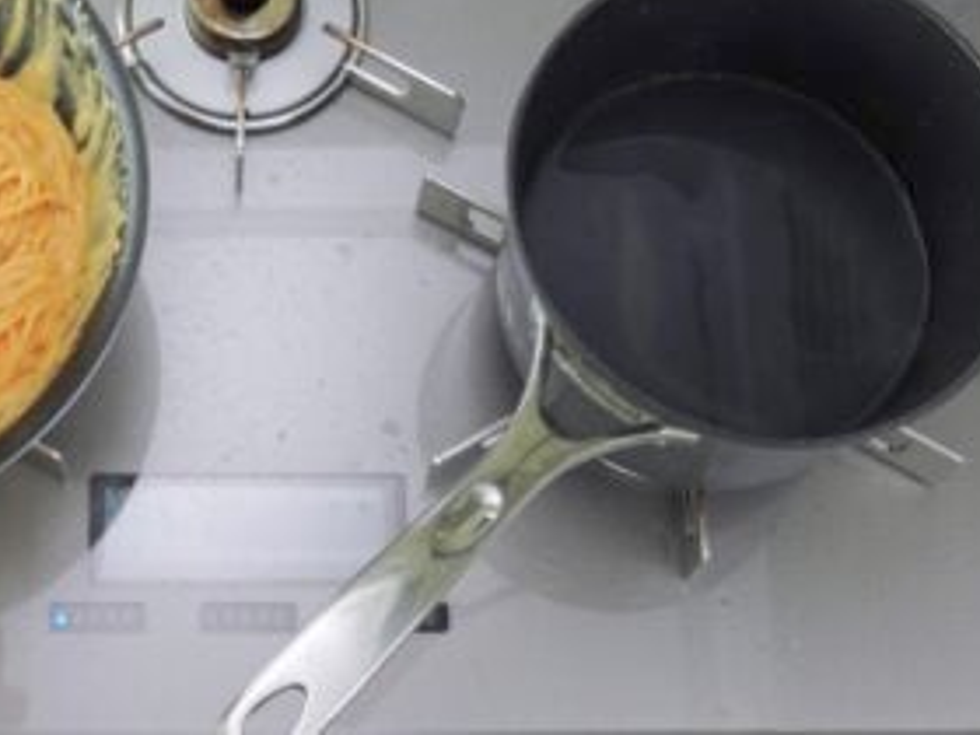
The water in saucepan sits 1082 millimetres from the camera.
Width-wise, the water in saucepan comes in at 161 millimetres.
